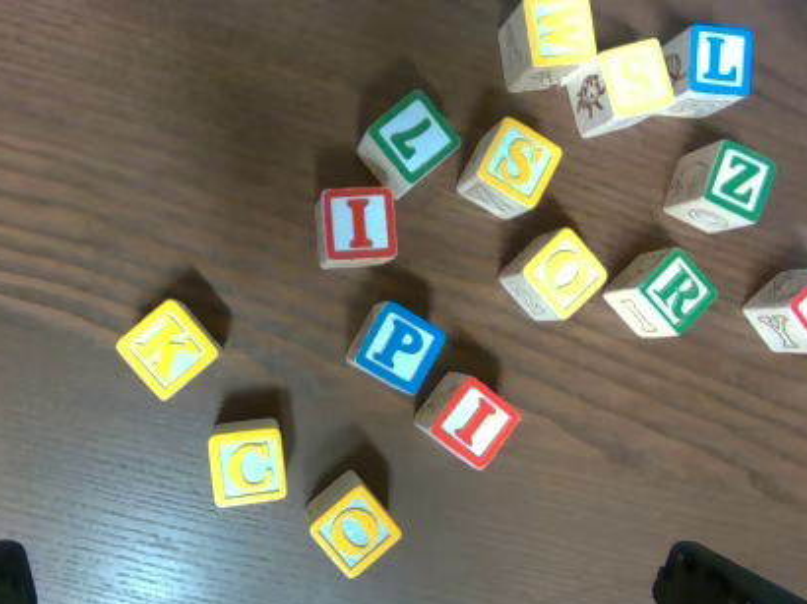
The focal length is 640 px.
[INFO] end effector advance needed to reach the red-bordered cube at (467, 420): 16.1cm.
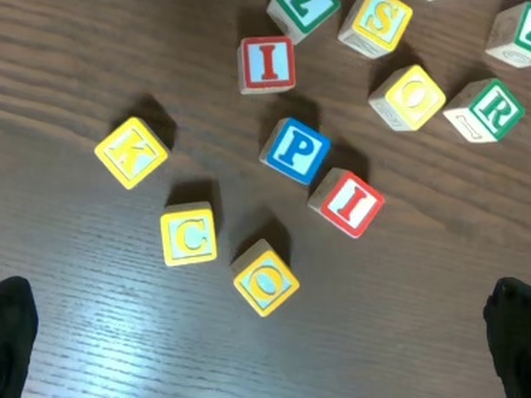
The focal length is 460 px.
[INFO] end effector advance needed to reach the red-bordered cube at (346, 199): 16.1cm.
